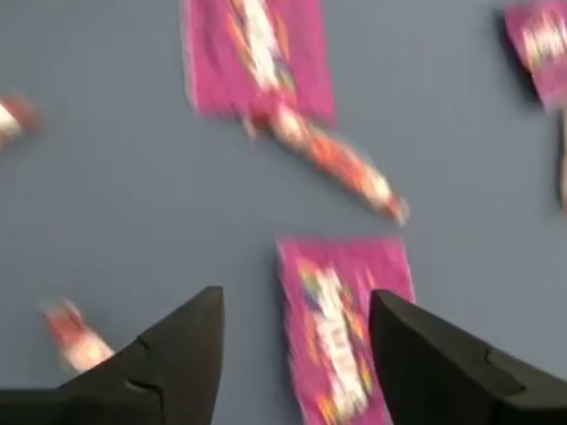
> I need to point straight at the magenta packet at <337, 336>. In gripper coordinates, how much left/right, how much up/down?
Go 0.023 m to the right and 0.052 m down.
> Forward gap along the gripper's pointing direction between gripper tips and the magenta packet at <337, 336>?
About 0.061 m along the axis.
